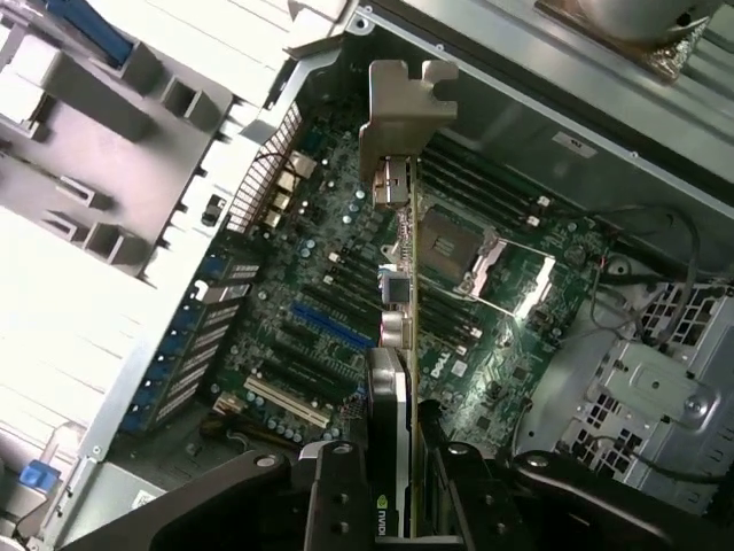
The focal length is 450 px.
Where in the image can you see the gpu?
[400,310]

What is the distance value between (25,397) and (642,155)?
0.581 meters

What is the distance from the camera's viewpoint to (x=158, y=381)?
321 millimetres

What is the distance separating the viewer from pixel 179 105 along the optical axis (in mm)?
415

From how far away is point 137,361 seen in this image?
0.920 feet

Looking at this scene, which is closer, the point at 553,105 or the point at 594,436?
the point at 553,105

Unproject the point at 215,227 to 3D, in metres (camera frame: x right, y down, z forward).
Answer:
(-0.093, -0.033, 0.279)

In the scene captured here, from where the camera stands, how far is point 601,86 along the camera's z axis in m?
0.446

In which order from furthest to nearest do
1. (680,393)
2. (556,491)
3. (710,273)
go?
(710,273), (680,393), (556,491)

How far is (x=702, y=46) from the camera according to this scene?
0.448 metres

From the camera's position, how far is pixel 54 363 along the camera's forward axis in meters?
0.451

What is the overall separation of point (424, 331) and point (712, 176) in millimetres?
246

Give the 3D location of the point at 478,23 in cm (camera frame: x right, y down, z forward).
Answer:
(11.1, -25.3, 44.0)

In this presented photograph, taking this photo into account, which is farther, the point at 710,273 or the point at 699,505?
the point at 710,273

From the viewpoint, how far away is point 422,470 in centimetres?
13.0

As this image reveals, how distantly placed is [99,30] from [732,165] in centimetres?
59.3

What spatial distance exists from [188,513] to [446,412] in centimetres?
37.9

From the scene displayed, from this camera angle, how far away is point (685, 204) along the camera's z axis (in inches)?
11.94
